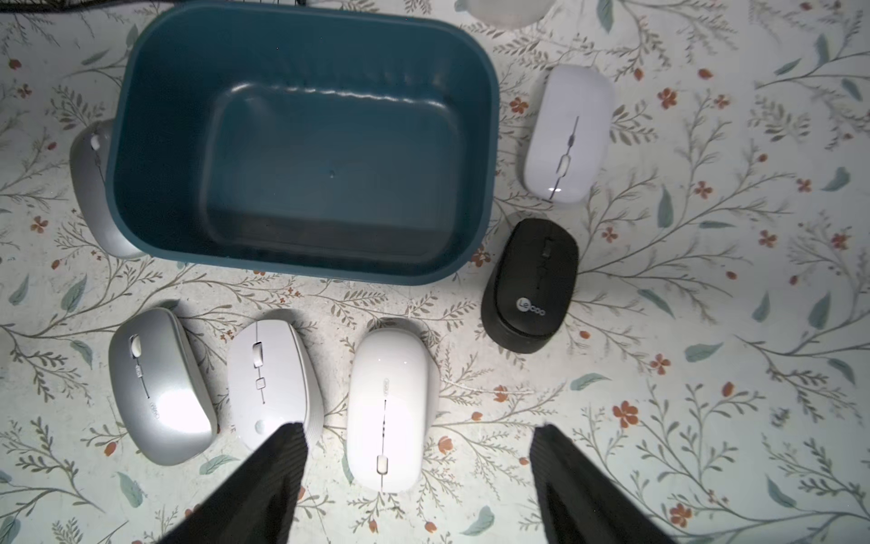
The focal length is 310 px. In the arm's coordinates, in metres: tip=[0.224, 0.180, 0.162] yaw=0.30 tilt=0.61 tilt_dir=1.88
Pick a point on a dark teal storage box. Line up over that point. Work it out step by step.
Dark teal storage box: at (306, 127)
Where the gripper would land: (425, 368)
Gap right in the image ~ -0.103 m
Gap up in the image ~ 0.179 m
Image right, in the arm's axes = (cos(yaw), sin(yaw)) = (cos(0.30), sin(0.30)) = (0.955, 0.296)
Image up, in the arm's axes = (-sin(yaw), cos(yaw)) = (-0.296, 0.955)
Move = gap right * image right + gap up * image up = -0.103 * (0.955, 0.296) + 0.179 * (-0.296, 0.955) = (-0.151, 0.140) m
New position = tip + move = (0.224, 0.180) + (-0.151, 0.140) = (0.073, 0.320) m
Distance to move = sqrt((-0.151)**2 + 0.140**2) = 0.206 m
Lined up before the move (within 0.02 m)? 0.206 >= 0.02, so no
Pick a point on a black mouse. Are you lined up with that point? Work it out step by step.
Black mouse: at (530, 288)
Where the gripper would land: (425, 368)
Gap right in the image ~ 0.076 m
Gap up in the image ~ 0.055 m
Image right, in the arm's axes = (cos(yaw), sin(yaw)) = (cos(0.30), sin(0.30)) = (0.955, 0.296)
Image up, in the arm's axes = (-sin(yaw), cos(yaw)) = (-0.296, 0.955)
Move = gap right * image right + gap up * image up = 0.076 * (0.955, 0.296) + 0.055 * (-0.296, 0.955) = (0.056, 0.075) m
New position = tip + move = (0.224, 0.180) + (0.056, 0.075) = (0.280, 0.255) m
Distance to move = sqrt(0.056**2 + 0.075**2) = 0.094 m
Lined up (within 0.02 m)? 0.094 >= 0.02, so no
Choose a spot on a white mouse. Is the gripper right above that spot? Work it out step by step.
White mouse: at (572, 127)
Where the gripper would land: (425, 368)
Gap right in the image ~ 0.113 m
Gap up in the image ~ 0.172 m
Image right, in the arm's axes = (cos(yaw), sin(yaw)) = (cos(0.30), sin(0.30)) = (0.955, 0.296)
Image up, in the arm's axes = (-sin(yaw), cos(yaw)) = (-0.296, 0.955)
Move = gap right * image right + gap up * image up = 0.113 * (0.955, 0.296) + 0.172 * (-0.296, 0.955) = (0.057, 0.198) m
New position = tip + move = (0.224, 0.180) + (0.057, 0.198) = (0.281, 0.378) m
Distance to move = sqrt(0.057**2 + 0.198**2) = 0.206 m
Lined up (within 0.02 m)? 0.206 >= 0.02, so no
